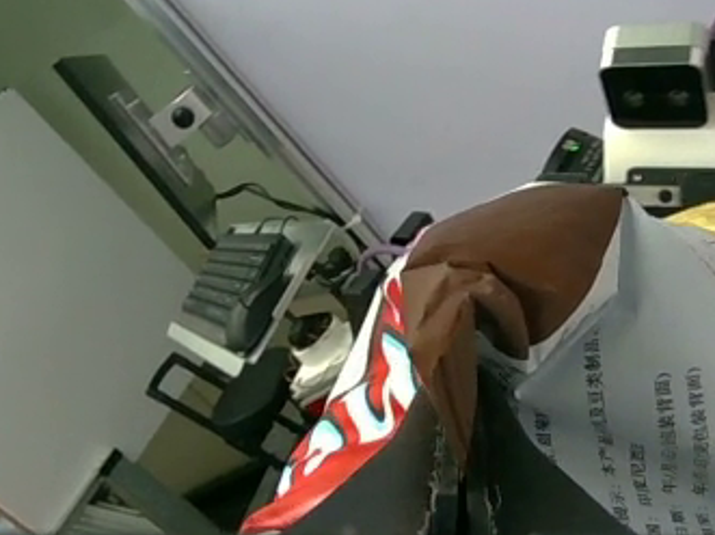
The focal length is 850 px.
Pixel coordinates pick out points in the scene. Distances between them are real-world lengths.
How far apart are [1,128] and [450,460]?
2.460 metres

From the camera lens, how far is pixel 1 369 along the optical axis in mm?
2078

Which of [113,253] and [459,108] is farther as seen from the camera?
[113,253]

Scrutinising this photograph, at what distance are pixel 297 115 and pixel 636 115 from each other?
1.973 ft

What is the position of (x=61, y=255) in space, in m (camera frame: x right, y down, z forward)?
(-0.757, -0.030, 2.309)

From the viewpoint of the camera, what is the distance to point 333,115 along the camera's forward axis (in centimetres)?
89.9

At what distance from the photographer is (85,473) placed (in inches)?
83.33

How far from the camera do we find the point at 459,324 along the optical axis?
0.109m

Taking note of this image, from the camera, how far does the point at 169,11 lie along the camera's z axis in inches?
34.54

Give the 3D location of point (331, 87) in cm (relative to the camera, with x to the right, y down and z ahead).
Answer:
(-2.4, -18.5, 88.0)

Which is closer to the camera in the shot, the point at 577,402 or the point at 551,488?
the point at 551,488

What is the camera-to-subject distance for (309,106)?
90.2cm

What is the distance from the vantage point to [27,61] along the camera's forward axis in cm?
236.7

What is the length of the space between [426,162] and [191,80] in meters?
0.258

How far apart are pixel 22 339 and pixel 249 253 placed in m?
1.327

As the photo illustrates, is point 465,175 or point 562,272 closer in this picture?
point 562,272

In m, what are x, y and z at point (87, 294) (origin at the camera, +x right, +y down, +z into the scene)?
(-0.694, 0.071, 2.313)

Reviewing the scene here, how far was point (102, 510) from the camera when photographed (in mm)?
2120

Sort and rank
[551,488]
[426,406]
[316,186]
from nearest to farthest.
[551,488] < [426,406] < [316,186]

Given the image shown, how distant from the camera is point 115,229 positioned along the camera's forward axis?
245.5 cm

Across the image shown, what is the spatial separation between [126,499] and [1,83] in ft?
3.860

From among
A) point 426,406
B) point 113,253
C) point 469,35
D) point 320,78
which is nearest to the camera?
point 426,406

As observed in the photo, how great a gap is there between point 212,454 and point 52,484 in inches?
24.87
